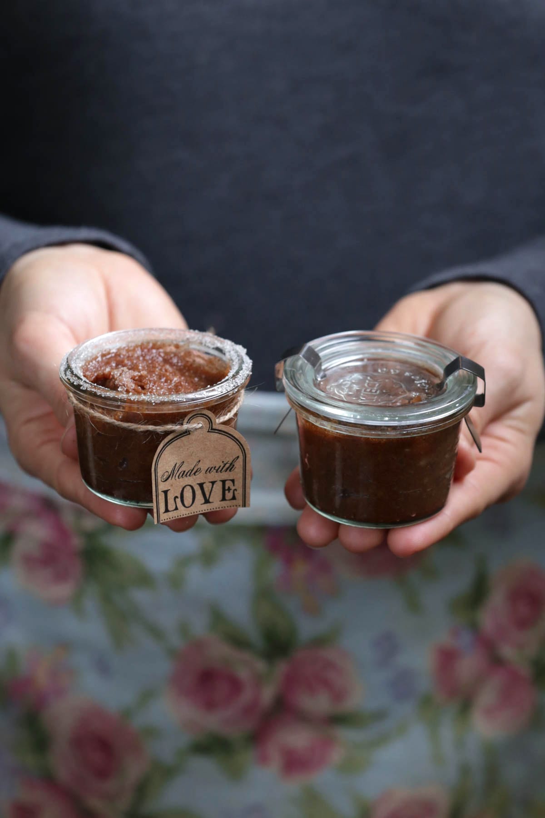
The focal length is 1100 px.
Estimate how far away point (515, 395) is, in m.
0.442
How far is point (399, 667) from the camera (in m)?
0.527
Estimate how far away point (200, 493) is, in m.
0.379
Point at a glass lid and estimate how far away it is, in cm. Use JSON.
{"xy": [380, 379], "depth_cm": 40.8}
